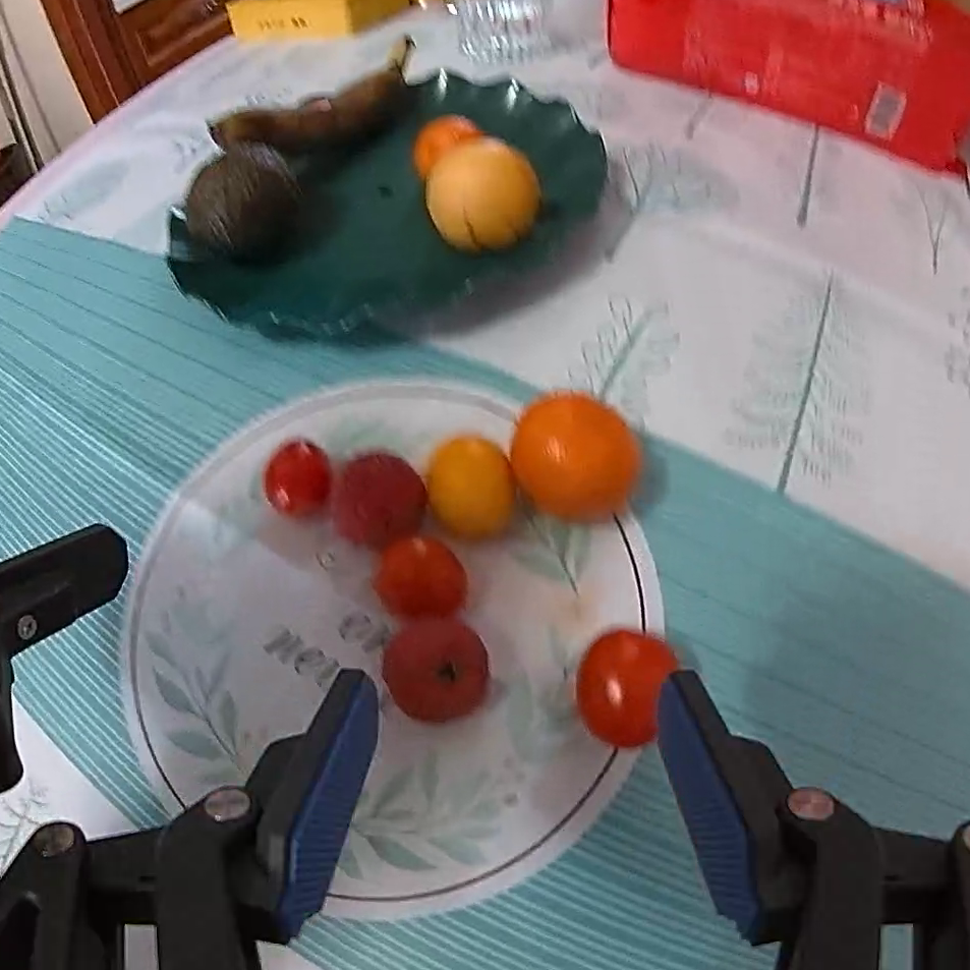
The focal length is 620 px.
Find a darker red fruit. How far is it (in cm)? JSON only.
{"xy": [436, 668], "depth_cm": 17.4}
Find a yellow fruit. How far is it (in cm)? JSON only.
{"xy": [485, 192], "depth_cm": 24.5}
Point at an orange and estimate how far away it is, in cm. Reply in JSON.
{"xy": [576, 454], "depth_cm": 19.4}
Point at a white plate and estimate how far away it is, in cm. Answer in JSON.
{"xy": [210, 737], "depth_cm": 19.1}
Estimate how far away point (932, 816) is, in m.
0.169
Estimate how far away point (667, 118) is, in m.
0.348
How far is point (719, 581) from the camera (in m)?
0.212
